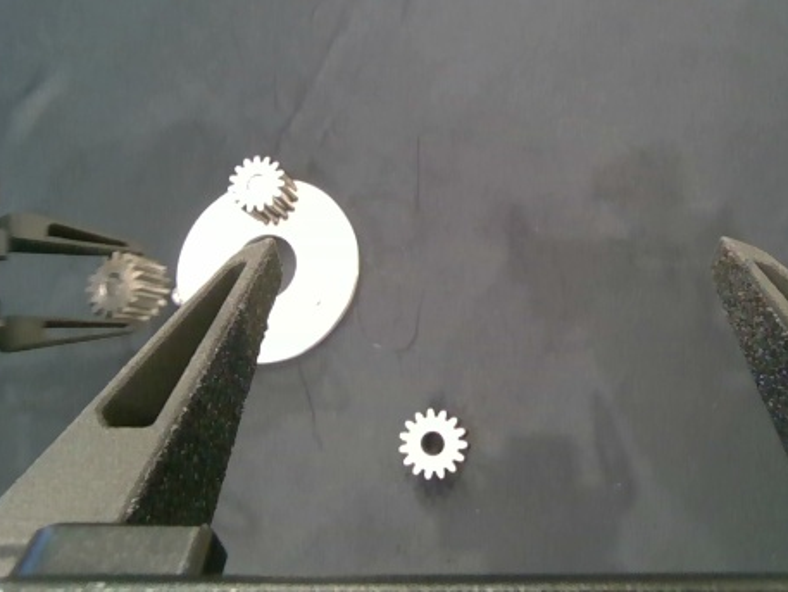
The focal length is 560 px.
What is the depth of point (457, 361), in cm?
38.0
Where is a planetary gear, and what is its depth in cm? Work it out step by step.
Pixel: (128, 283)
Opposite edges: (122, 319), (136, 256)
Size in pixels = √((136 − 122)² + (319 − 256)²) = 65 px
Physical size ≈ 4.3 cm
Distance = focal length × physical size / size in pixels = 560 × 4.3 / 65 = 37.0 cm
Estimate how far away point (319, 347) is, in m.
0.396
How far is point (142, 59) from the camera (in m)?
0.481
